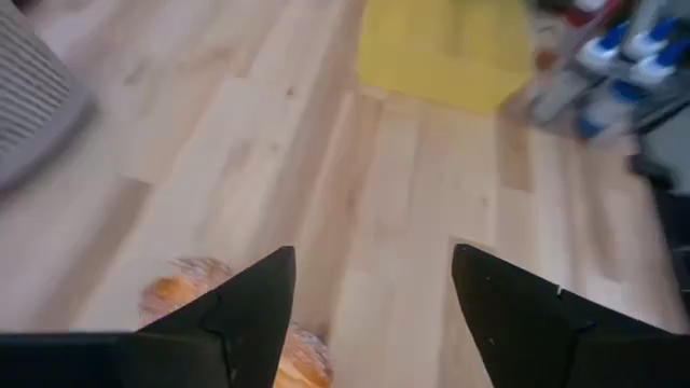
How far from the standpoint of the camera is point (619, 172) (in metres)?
0.416

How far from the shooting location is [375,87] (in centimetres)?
41.3

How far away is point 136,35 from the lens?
386 millimetres

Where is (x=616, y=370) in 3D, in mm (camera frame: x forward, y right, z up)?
(50, 39, -25)

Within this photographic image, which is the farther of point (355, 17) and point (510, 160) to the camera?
point (355, 17)

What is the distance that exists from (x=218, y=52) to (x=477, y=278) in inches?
15.81

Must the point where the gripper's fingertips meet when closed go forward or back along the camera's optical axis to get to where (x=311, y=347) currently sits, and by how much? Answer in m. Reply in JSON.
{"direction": "forward", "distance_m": 0.115}

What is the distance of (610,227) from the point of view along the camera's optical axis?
37.2 centimetres

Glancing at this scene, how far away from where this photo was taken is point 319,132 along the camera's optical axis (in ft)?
1.200

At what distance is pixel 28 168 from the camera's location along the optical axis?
0.918 feet

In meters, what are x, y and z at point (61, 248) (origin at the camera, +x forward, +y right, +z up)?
(0.264, -0.218, -0.039)

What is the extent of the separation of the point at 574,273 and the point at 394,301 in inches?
7.34

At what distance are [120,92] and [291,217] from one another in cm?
21.7

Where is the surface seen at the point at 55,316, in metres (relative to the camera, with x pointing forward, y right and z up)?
(0.242, -0.204, -0.083)

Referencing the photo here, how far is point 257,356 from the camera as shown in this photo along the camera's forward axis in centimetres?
7.2

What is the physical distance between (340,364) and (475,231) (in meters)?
0.178

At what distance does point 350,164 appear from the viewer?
35.2 centimetres

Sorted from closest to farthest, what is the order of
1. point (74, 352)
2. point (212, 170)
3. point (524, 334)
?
point (74, 352) → point (524, 334) → point (212, 170)

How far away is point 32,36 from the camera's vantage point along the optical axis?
0.855 ft

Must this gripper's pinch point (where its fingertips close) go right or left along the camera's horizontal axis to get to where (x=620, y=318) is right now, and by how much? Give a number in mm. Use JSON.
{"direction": "right", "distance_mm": 39}

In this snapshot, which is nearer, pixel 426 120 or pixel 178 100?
pixel 178 100

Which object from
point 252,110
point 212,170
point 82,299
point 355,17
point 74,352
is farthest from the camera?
point 355,17

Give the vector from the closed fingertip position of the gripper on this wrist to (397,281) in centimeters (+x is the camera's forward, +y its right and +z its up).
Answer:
(19.0, 3.3, -5.3)

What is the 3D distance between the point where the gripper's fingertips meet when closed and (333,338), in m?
0.183

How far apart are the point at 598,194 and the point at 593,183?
0.014 meters

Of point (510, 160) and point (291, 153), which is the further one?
point (510, 160)

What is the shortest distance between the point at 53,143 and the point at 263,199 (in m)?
0.180
